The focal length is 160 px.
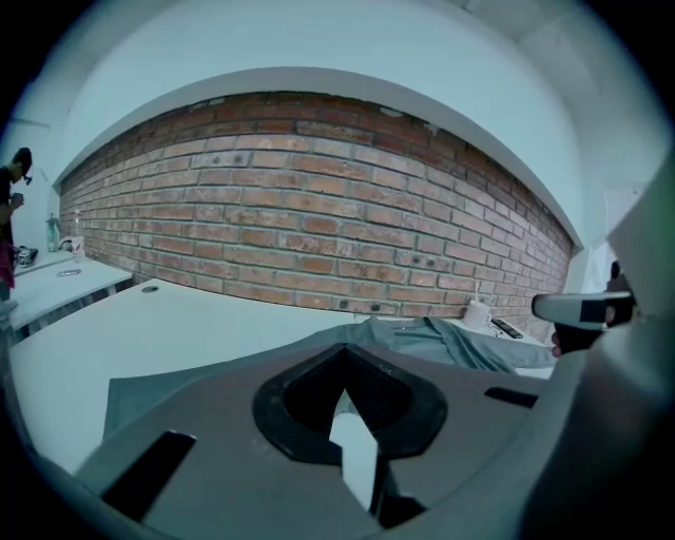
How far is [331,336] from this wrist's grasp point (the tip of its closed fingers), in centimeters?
26.6

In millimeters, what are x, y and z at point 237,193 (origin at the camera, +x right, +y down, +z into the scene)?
(-308, -223, 402)

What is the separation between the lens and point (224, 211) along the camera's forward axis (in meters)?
0.408

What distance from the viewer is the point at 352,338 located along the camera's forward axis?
0.361 meters

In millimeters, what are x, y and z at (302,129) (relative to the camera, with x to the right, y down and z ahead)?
(-114, -413, 377)

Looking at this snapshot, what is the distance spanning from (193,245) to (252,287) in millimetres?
258

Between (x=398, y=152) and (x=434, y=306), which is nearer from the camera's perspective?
(x=398, y=152)

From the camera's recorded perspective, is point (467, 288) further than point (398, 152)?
Yes

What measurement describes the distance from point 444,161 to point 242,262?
746mm

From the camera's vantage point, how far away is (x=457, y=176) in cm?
44.1

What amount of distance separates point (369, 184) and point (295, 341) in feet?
1.525

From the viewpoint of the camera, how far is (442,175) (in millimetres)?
438

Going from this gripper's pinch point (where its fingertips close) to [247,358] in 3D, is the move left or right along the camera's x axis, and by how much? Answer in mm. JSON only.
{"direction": "left", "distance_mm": 184}

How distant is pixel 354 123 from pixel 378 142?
9.3cm

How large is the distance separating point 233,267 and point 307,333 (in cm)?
31.3

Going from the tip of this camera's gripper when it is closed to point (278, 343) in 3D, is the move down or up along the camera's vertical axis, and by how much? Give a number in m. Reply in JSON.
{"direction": "down", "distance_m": 0.114}

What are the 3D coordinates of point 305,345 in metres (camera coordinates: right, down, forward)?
(-0.074, 0.163, 0.308)

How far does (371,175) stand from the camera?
0.425 metres

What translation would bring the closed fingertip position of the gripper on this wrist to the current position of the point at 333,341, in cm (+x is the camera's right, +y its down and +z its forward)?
(-2.3, 11.2, 22.7)

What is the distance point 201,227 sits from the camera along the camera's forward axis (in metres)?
0.409

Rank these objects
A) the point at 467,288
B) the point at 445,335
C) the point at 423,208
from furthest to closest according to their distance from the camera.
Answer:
the point at 467,288 → the point at 423,208 → the point at 445,335

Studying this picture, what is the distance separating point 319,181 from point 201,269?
0.478 meters

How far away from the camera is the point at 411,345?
371 millimetres

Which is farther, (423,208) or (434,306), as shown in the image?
(434,306)

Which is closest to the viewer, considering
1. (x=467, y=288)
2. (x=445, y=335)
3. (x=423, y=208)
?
(x=445, y=335)

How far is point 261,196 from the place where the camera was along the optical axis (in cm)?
41.1

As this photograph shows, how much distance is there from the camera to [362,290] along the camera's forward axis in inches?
19.55
